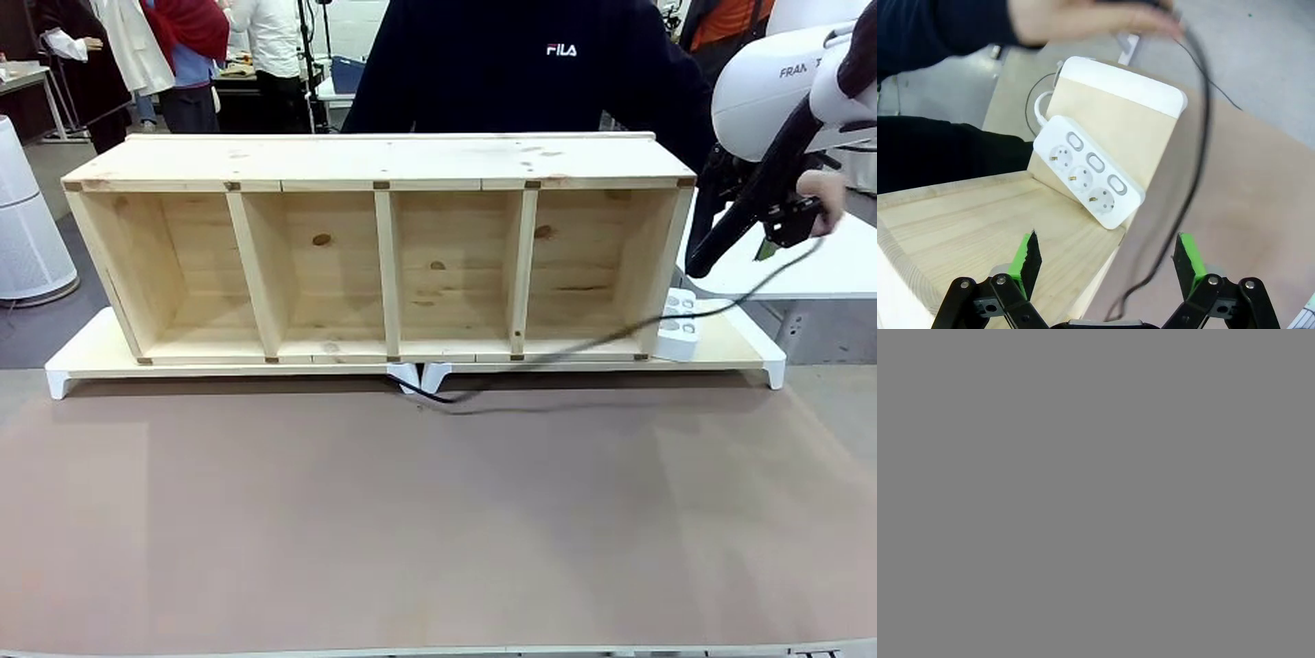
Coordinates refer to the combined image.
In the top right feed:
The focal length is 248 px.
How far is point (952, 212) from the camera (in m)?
0.223
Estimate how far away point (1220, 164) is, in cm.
36.1
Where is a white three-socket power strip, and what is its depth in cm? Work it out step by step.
Position in the image: (1090, 172)
Opposite edges: (1042, 126), (1130, 214)
Size in pixels = sqrt((1130 - 1042)^2 + (214 - 126)^2) = 124 px
Actual size: about 18.1 cm
Distance = focal length * actual size / size in pixels = 248 * 18.1 / 124 = 36.2 cm
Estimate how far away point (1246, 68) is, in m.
1.063
